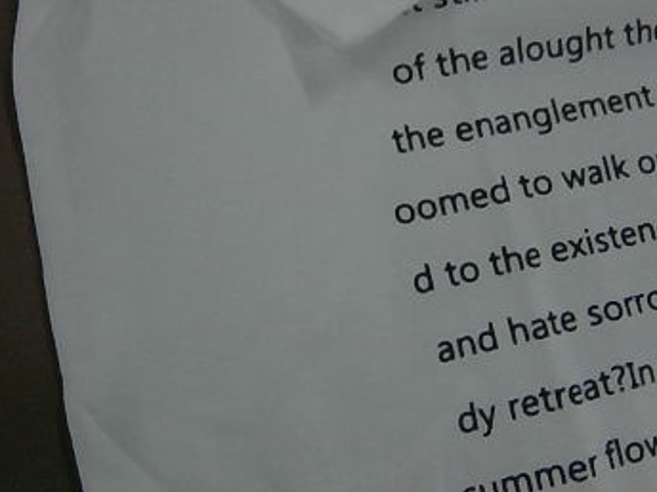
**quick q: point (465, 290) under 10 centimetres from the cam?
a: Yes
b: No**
b: No

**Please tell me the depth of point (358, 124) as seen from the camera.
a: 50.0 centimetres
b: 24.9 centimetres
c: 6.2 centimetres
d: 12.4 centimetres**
b: 24.9 centimetres

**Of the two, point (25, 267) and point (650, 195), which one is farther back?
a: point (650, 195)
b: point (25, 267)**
a: point (650, 195)

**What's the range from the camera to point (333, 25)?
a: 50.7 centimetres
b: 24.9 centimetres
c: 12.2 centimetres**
b: 24.9 centimetres

